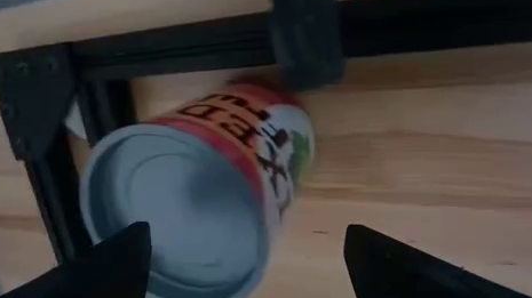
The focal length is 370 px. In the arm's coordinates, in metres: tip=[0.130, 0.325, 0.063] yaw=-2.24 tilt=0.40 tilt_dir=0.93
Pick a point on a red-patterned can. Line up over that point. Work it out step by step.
Red-patterned can: pixel (195, 171)
Spot straight below the gripper: (256, 245)
Error right in the image ~ -0.020 m
Error up in the image ~ 0.020 m
Image right, in the arm's axes = (cos(yaw), sin(yaw)) = (cos(-2.24), sin(-2.24)) = (-0.620, -0.784)
Image up, in the arm's axes = (-sin(yaw), cos(yaw)) = (0.784, -0.620)
Move = error right * image right + error up * image up = -0.020 * (-0.620, -0.784) + 0.020 * (0.784, -0.620) = (0.028, 0.003) m
Target = tip + move = (0.130, 0.325) + (0.028, 0.003) = (0.158, 0.328) m
Length of the move = sqrt(0.028**2 + 0.003**2) = 0.028 m
Lined up before the move (within 0.02 m)? 0.028 >= 0.02, so no
